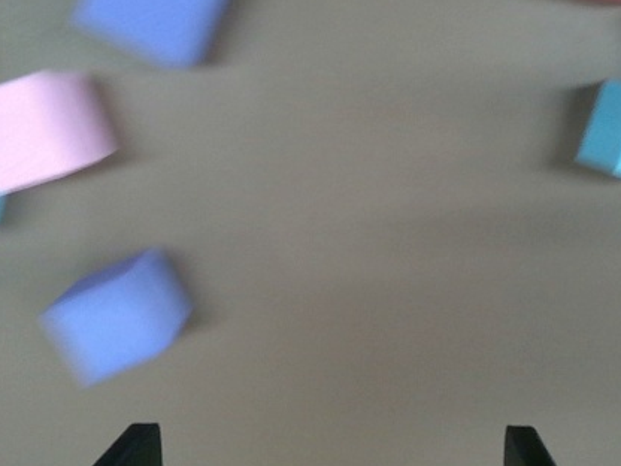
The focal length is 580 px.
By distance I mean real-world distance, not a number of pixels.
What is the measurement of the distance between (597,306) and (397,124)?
8.97 inches

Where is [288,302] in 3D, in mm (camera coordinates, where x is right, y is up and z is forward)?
(-16, -55, 460)

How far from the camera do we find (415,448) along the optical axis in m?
0.495

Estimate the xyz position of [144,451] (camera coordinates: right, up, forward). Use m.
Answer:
(-0.040, -0.053, 0.143)

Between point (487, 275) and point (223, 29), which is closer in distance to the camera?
point (223, 29)

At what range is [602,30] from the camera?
402 mm

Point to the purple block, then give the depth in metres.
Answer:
(118, 317), 0.398 metres

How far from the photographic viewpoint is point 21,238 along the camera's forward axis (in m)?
0.448

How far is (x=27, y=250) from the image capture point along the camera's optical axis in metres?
0.451

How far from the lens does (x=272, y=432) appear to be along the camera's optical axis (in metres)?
0.491

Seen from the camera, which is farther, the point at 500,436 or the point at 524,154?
the point at 500,436

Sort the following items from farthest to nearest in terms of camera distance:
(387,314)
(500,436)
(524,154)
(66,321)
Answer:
(500,436), (387,314), (524,154), (66,321)

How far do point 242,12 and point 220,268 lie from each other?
0.186 m

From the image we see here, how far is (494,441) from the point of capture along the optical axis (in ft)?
1.619

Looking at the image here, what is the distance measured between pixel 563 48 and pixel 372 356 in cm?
27.9

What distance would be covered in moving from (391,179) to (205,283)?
0.537 ft

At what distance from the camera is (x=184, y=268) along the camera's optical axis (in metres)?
0.453

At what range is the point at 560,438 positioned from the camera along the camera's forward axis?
0.493 meters
